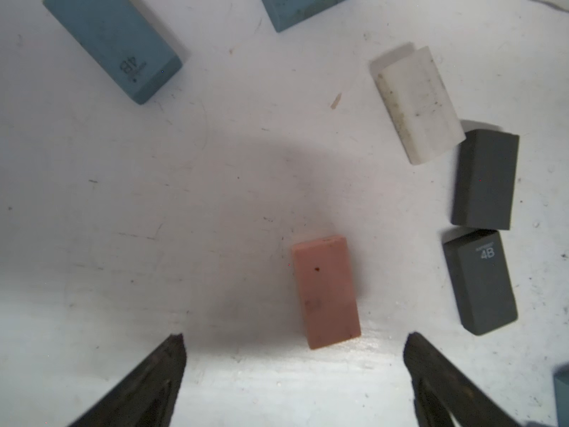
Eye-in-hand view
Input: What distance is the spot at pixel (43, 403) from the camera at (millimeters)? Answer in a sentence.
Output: Looking through the camera, the spot at pixel (43, 403) is about 108 mm away.
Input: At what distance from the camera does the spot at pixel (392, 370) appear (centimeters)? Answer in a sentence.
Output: From the lens, the spot at pixel (392, 370) is about 12.1 cm away.
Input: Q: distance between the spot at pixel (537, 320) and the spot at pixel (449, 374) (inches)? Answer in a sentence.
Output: The Euclidean distance from the spot at pixel (537, 320) to the spot at pixel (449, 374) measures 4.2 in.
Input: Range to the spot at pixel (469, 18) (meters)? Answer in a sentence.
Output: From where the picture was taken, the spot at pixel (469, 18) is about 0.113 m away.
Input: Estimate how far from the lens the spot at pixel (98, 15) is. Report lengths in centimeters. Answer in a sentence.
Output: Looking through the camera, the spot at pixel (98, 15) is about 9.2 cm away.
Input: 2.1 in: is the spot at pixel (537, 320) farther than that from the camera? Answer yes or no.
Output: yes
